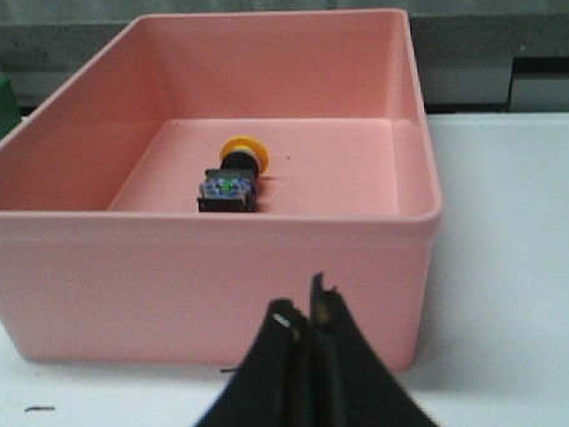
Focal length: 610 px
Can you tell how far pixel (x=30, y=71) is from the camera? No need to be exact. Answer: It's about 0.60 m away.
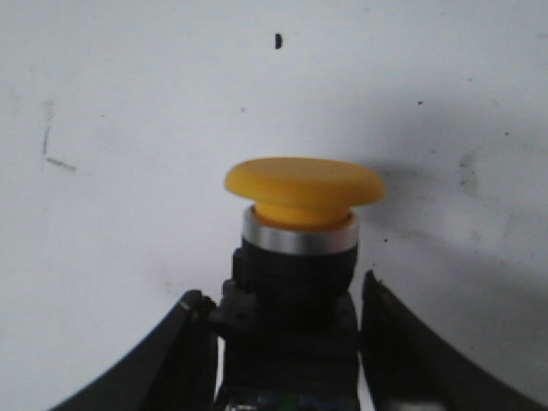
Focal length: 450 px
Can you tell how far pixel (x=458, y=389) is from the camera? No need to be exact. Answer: It's about 0.07 m away.
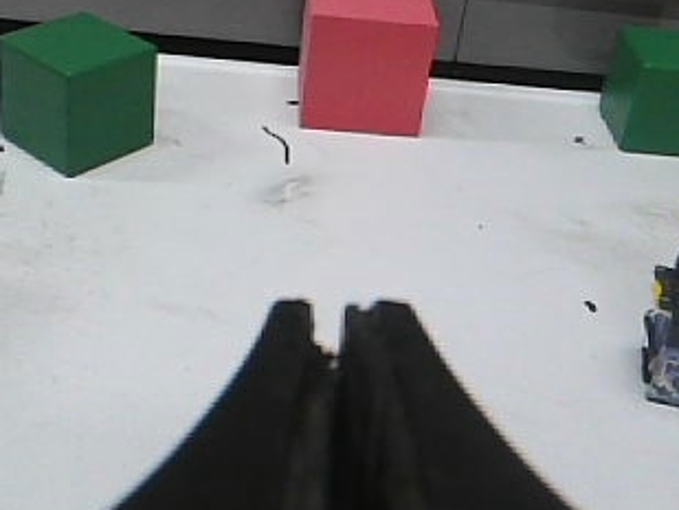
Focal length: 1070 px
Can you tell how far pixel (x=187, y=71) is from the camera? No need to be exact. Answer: It's about 0.55 m away.
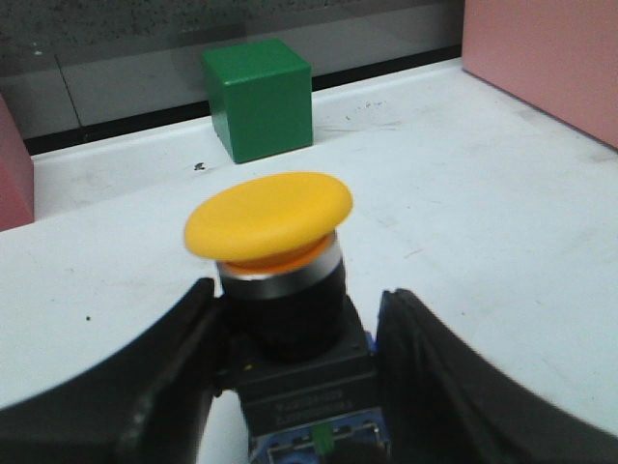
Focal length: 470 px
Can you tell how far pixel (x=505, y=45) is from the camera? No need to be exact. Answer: It's about 0.30 m away.
